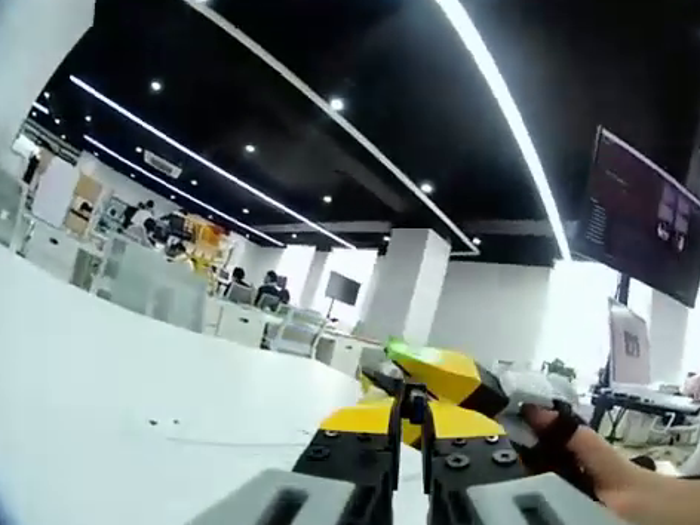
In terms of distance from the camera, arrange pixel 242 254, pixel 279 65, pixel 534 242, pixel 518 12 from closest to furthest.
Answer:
pixel 518 12
pixel 279 65
pixel 534 242
pixel 242 254

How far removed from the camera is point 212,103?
10.948 ft

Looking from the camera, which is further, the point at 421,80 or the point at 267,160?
the point at 267,160

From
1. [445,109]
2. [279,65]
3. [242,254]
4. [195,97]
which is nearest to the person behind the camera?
[279,65]

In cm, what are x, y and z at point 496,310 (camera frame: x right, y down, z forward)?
(232.4, 80.2, 459.9)

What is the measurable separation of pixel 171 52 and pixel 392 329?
177.97 inches

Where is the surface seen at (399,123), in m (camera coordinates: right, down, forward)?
(0.472, -1.414, 2.942)

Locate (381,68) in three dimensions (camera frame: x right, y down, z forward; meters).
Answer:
(0.213, -1.659, 2.313)

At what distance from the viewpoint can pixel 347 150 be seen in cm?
358.9

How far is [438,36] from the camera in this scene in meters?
1.798

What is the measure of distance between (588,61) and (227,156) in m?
4.901

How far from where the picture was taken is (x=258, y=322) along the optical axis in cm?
240.2

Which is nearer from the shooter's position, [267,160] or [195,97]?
[195,97]

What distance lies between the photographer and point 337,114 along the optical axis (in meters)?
2.666

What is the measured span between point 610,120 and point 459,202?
2397mm

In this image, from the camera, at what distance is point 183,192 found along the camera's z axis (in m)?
5.940

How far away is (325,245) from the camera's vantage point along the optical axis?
650.9 cm

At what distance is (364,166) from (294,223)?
2.720 metres

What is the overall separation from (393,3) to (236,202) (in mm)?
5256

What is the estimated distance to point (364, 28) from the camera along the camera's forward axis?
1.941 m

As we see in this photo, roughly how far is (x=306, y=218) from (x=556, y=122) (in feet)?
15.410

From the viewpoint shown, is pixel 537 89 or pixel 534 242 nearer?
pixel 537 89

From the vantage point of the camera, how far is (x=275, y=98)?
303.8cm
